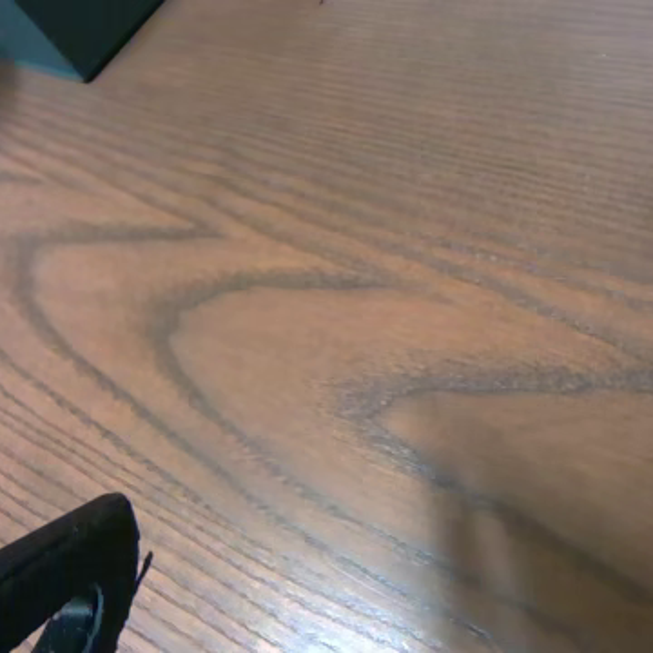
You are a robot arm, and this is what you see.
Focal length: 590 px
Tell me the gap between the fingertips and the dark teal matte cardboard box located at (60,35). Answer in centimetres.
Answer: 32.7
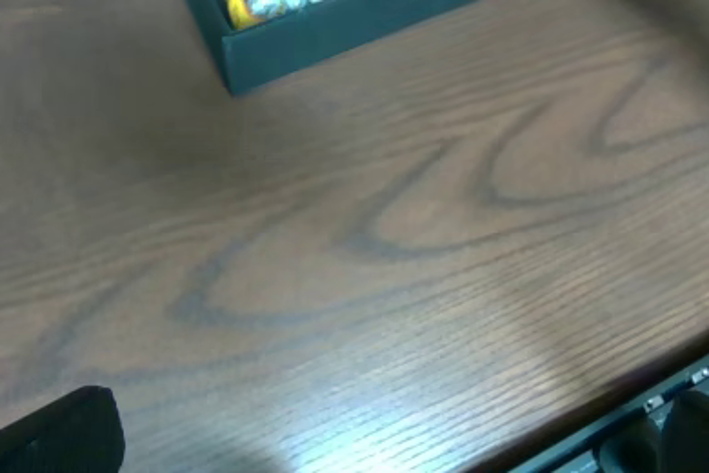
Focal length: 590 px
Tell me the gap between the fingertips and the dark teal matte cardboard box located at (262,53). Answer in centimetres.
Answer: 30.2
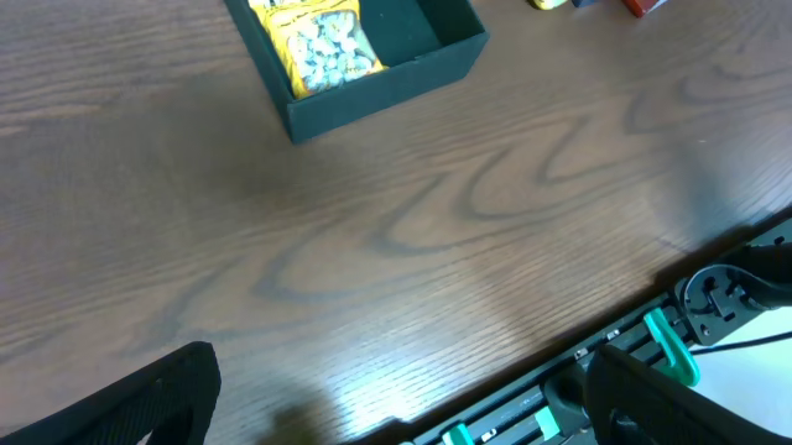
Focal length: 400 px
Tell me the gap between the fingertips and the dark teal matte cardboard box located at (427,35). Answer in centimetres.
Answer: 43.0
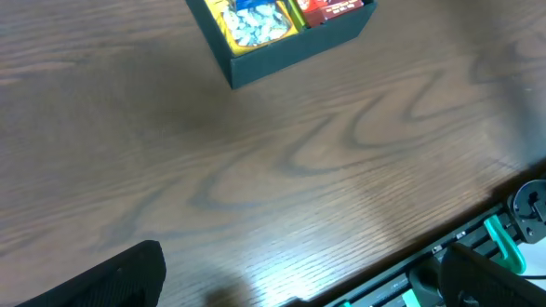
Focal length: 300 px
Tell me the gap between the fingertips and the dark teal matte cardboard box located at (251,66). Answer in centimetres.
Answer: 30.5
